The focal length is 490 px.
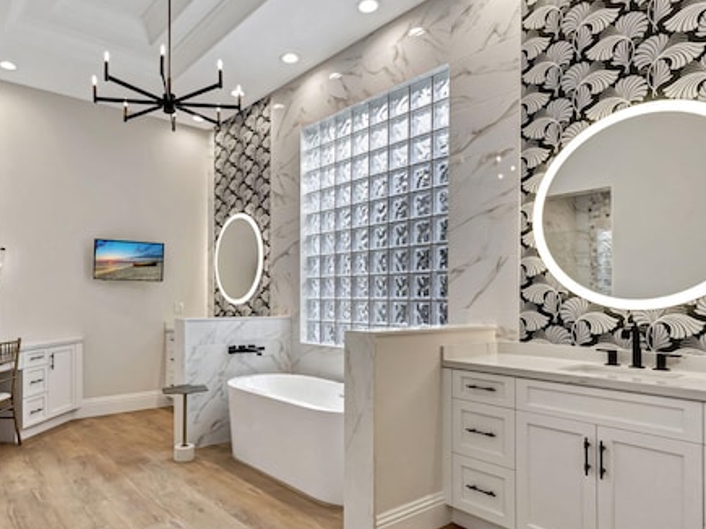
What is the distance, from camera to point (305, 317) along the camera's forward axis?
4525 millimetres

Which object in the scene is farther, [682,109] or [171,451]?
[171,451]

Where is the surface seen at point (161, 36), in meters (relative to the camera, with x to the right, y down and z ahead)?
(-1.63, -1.93, 4.03)

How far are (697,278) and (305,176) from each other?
10.0 ft

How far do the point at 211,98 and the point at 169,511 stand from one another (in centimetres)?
390

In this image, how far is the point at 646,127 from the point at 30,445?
15.8 feet

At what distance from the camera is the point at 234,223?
5.39m

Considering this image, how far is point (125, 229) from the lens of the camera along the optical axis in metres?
5.19

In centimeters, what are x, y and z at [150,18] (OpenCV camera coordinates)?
(-170, -205, 397)

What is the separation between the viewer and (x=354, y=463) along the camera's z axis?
2.52 m

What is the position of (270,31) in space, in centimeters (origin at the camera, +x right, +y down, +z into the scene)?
(-66, -180, 380)

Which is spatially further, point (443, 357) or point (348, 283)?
point (348, 283)

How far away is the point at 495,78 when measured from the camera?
10.5ft

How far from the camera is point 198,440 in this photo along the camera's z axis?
3962 mm

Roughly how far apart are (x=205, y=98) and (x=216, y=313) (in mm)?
2399

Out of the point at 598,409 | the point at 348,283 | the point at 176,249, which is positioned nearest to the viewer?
the point at 598,409

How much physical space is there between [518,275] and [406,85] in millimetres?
1675

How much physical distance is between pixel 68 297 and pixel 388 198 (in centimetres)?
339

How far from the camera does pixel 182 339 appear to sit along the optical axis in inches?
156

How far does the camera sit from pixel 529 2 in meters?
3.07

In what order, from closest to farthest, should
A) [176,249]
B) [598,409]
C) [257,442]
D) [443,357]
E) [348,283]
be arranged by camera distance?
1. [598,409]
2. [443,357]
3. [257,442]
4. [348,283]
5. [176,249]

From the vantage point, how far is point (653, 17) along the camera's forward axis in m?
2.63

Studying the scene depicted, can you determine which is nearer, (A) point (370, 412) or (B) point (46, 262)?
(A) point (370, 412)
